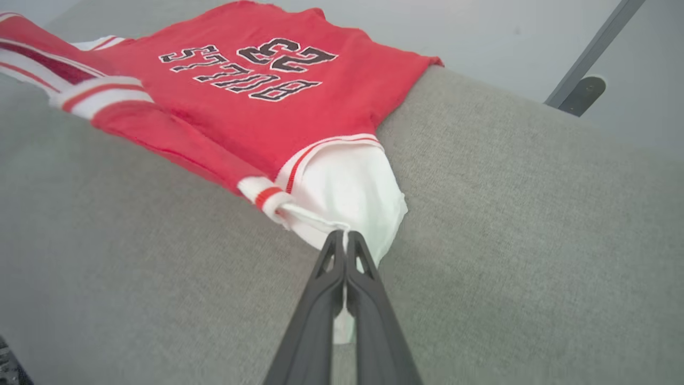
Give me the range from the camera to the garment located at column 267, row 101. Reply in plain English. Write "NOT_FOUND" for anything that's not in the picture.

The camera is separated from the garment located at column 267, row 101 by 9.6 inches.

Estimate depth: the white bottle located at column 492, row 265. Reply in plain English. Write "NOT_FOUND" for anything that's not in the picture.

NOT_FOUND

